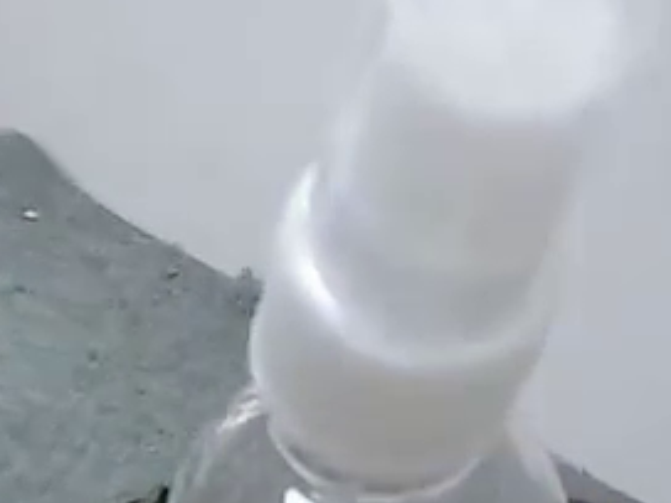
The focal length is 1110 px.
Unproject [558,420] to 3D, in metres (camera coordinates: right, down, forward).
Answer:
(0.107, 0.081, 0.526)

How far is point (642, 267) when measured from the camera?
0.485 meters

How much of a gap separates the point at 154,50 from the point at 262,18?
0.280ft

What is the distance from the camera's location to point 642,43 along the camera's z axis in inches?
18.44

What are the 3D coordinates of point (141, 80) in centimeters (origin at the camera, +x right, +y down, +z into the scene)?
(-11.3, -10.0, 66.2)

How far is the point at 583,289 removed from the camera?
1.660ft

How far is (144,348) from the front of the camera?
535 mm

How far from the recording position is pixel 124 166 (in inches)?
27.00

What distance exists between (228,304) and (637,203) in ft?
0.738

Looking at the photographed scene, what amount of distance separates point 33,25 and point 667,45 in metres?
0.416

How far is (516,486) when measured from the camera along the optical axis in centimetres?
11.6

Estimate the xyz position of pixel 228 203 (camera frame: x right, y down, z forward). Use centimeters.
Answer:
(-6.1, -2.7, 63.7)

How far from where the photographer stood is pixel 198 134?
0.641 metres

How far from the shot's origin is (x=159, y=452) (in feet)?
1.514

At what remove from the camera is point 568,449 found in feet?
1.727
